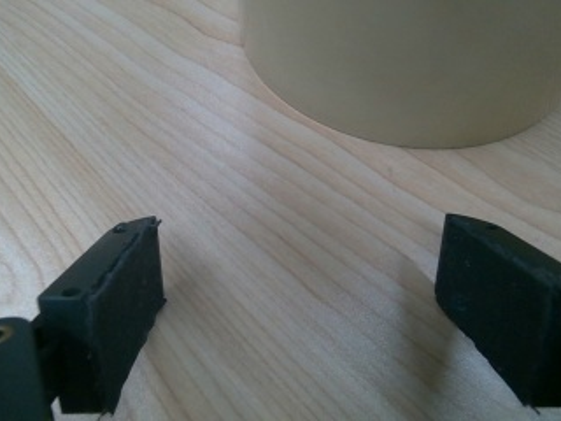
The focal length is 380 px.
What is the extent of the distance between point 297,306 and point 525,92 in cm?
8.8

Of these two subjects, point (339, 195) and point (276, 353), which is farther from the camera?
point (339, 195)

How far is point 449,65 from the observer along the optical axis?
0.326ft

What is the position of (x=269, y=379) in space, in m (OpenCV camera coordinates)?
(-0.003, 0.041, 0.092)

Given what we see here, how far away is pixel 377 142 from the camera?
0.424 ft

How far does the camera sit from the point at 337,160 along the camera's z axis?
12.5cm

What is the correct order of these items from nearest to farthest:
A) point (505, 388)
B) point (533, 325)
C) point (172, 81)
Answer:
point (533, 325)
point (505, 388)
point (172, 81)

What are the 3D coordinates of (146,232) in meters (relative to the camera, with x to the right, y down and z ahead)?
(-0.029, 0.005, 0.081)

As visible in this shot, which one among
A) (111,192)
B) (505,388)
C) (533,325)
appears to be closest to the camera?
(533,325)

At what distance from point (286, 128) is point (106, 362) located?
93 mm

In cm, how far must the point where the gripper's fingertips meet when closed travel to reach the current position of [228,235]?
2.0

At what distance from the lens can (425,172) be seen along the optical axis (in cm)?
12.4

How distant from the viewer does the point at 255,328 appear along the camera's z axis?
9.8 centimetres

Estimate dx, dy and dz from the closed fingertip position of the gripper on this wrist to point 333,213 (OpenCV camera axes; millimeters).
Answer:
(11, -8, 3)

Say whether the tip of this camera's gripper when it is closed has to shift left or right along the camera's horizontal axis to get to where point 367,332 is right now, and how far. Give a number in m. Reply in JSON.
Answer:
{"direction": "right", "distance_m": 0.017}

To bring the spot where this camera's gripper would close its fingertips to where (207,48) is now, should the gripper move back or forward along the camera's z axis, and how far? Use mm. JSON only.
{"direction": "forward", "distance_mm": 39}

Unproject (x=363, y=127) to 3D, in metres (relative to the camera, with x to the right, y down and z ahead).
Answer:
(0.027, -0.027, 0.125)

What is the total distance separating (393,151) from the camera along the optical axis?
0.128m

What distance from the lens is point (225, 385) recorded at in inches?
3.57

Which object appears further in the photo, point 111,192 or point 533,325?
point 111,192

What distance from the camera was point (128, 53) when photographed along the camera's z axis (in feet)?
0.487

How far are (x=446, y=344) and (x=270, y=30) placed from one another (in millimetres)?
105

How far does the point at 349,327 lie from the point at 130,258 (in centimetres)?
5.8

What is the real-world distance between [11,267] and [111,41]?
0.323 feet

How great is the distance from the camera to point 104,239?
76mm

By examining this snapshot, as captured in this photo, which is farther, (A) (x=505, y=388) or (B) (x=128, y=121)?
(B) (x=128, y=121)

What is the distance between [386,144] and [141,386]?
102 millimetres
